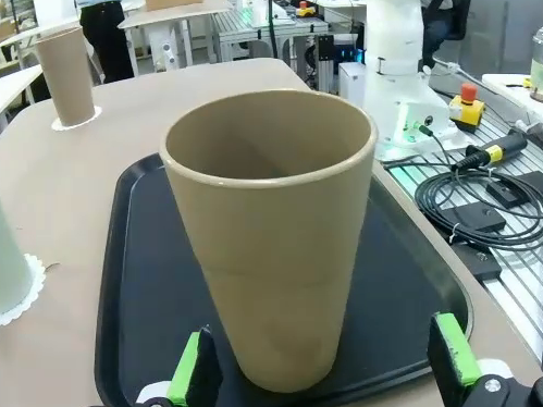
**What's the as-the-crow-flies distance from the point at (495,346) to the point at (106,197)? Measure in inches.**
16.0 in.

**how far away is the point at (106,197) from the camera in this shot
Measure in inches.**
16.5 in.

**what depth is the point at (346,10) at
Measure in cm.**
202.3 cm.

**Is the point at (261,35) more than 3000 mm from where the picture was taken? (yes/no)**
No.

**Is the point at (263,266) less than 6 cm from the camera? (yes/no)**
No.

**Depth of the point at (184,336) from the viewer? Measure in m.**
0.261 m.

